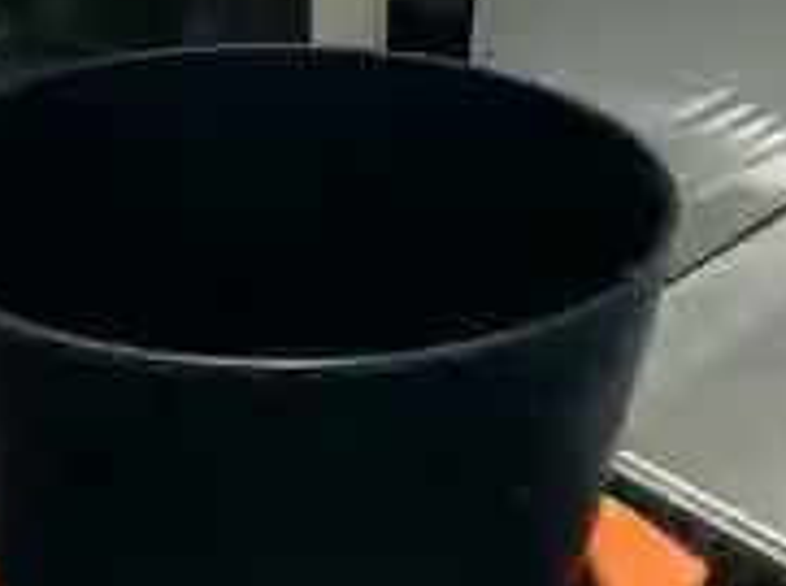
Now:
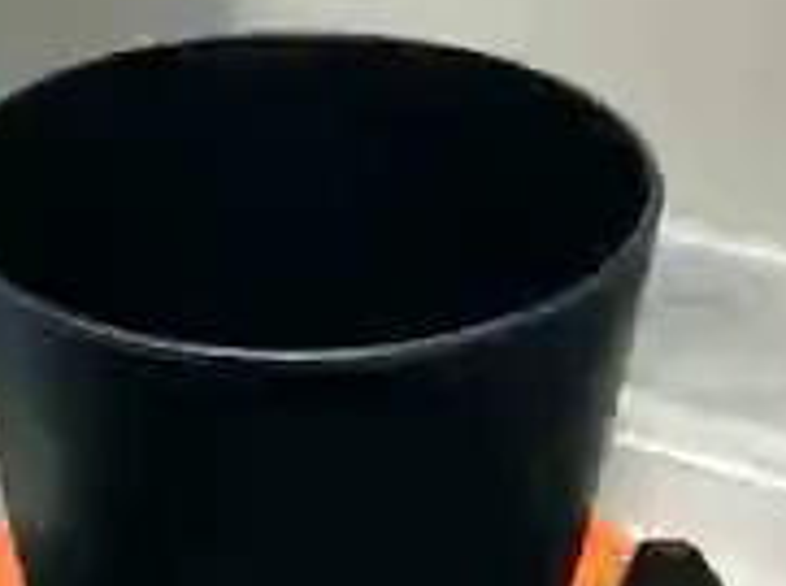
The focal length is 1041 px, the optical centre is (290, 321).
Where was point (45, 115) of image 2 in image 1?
moved
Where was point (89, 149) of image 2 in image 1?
moved
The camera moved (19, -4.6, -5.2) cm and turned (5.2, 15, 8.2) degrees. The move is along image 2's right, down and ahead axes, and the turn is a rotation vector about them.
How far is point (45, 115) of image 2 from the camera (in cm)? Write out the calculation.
Same point in image 1: it moved, so can't triangulate
Depth ≈ 14.1 cm
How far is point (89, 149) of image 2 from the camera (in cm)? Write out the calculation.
Same point in image 1: it moved, so can't triangulate
Depth ≈ 15.0 cm
